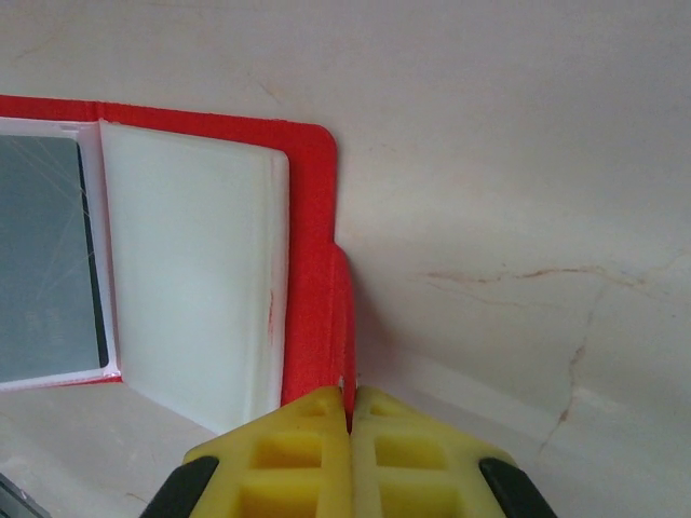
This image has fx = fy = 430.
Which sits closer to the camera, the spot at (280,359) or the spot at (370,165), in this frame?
The spot at (370,165).
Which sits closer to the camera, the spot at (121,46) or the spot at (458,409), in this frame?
The spot at (458,409).
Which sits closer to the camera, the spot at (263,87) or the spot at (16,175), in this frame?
The spot at (263,87).
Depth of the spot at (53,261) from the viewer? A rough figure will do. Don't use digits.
Six inches.
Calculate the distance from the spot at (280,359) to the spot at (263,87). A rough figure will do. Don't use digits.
Three inches.
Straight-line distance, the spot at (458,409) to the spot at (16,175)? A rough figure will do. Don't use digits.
Six inches.
